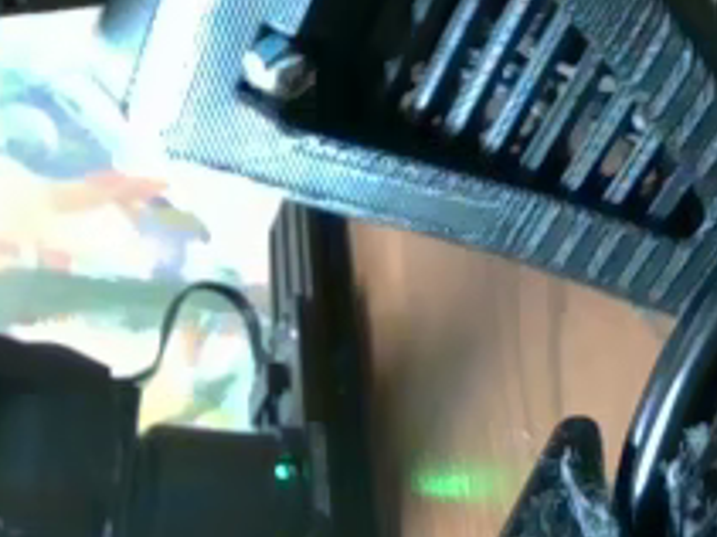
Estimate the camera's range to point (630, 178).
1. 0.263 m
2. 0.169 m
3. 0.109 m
3.
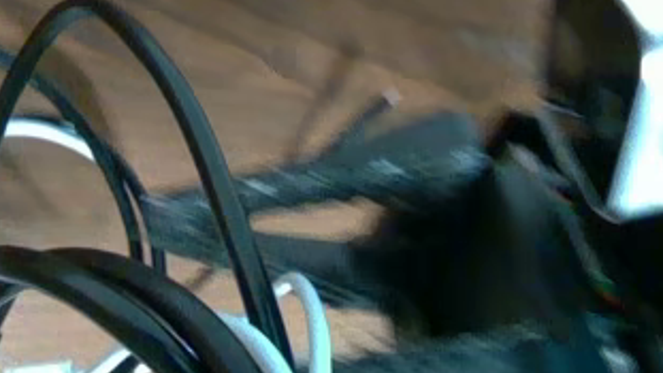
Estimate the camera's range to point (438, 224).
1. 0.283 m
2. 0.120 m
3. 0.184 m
3.
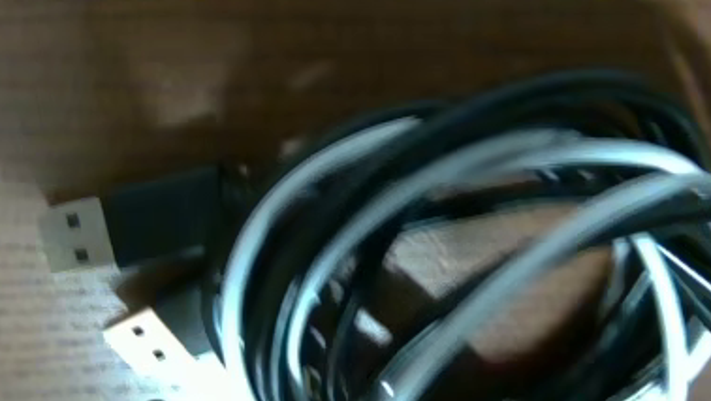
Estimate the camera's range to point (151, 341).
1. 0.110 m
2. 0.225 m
1.
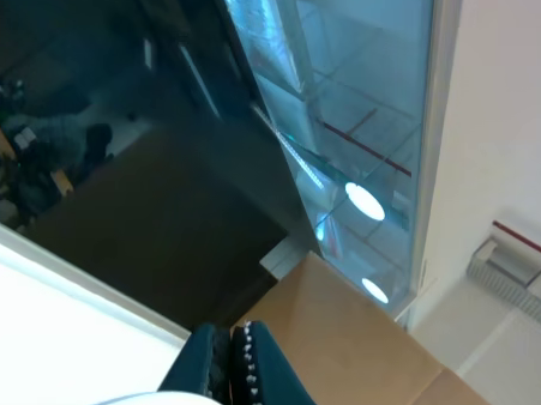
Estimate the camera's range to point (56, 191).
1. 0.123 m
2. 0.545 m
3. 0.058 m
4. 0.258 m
2.
